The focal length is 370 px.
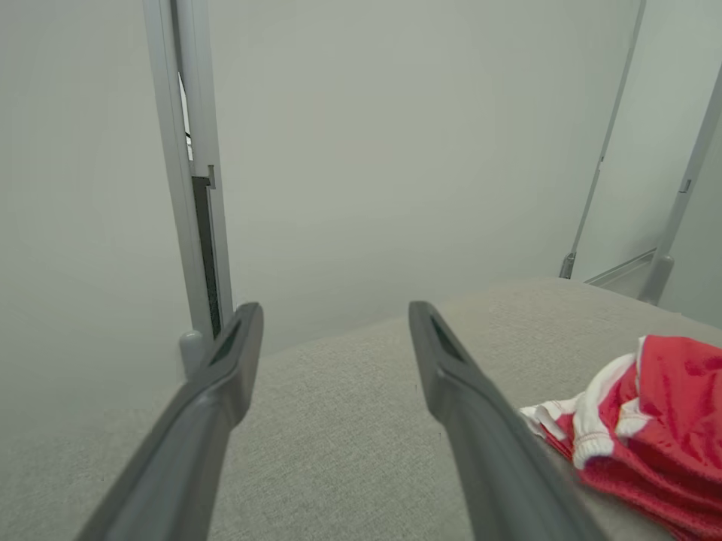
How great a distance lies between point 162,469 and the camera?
0.054 meters

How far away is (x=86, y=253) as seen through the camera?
1.546 feet

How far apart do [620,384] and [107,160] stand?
579 millimetres

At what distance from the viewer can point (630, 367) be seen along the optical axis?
0.261m

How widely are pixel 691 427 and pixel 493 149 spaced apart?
716 mm

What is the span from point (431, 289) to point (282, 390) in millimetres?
626

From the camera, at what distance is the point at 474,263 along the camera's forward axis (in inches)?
36.79

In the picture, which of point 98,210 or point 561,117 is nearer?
point 98,210

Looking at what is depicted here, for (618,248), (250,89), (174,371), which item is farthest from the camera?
(618,248)

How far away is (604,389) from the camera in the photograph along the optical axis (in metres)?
0.243

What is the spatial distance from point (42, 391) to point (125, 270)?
0.703 feet

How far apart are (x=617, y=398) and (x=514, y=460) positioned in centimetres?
23.2

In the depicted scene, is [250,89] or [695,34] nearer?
[250,89]

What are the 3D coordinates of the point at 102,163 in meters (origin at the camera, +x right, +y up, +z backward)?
(-0.327, 0.136, -0.452)

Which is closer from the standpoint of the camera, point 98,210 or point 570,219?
point 98,210

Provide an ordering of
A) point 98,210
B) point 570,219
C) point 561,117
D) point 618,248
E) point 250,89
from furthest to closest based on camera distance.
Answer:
point 618,248 > point 570,219 > point 561,117 > point 250,89 > point 98,210

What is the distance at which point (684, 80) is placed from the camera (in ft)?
3.159

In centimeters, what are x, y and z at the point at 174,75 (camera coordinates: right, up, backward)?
(-24.0, 25.1, -46.7)

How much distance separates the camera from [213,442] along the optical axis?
0.213 ft

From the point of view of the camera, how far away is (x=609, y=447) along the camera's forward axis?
0.204 meters

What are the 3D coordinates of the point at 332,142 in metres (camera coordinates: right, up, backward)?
(-0.046, 0.210, -0.612)

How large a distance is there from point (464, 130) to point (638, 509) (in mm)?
696

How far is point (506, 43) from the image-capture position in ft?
2.409
